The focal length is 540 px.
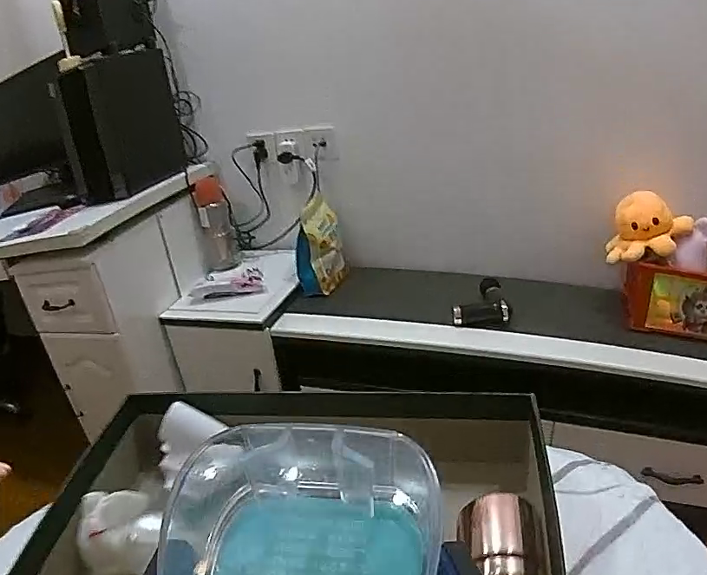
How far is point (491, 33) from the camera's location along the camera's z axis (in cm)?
112.2

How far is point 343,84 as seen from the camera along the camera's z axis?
128.8 cm

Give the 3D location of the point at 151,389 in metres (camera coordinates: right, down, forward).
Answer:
(-0.502, 0.241, 1.248)

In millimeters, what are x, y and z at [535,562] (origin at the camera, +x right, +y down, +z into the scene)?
(89, 123, 216)

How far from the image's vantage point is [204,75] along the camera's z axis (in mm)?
1380

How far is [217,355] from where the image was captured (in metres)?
1.270

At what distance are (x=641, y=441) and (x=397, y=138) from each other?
89.1 cm

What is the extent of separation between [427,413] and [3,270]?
1.247m

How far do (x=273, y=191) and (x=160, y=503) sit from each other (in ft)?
3.970

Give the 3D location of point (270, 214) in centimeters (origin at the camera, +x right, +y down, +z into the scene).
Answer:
(-22.8, -20.9, 148.8)

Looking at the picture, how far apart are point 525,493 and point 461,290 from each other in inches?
39.86

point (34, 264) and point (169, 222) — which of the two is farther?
point (169, 222)

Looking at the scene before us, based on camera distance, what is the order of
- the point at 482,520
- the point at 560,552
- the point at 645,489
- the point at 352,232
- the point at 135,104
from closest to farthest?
1. the point at 560,552
2. the point at 482,520
3. the point at 645,489
4. the point at 135,104
5. the point at 352,232

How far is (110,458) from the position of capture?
1.048ft

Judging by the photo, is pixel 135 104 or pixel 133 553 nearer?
pixel 133 553

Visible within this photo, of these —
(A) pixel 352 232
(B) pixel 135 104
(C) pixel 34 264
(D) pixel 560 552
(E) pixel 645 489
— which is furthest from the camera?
(A) pixel 352 232

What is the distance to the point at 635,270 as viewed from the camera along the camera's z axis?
105.3cm

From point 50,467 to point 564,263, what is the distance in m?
1.605

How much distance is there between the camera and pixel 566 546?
26.2 centimetres

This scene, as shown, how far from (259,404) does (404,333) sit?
2.636 ft

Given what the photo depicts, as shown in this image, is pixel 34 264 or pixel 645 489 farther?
pixel 34 264

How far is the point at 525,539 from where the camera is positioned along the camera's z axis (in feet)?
0.742

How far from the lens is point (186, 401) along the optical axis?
349 millimetres
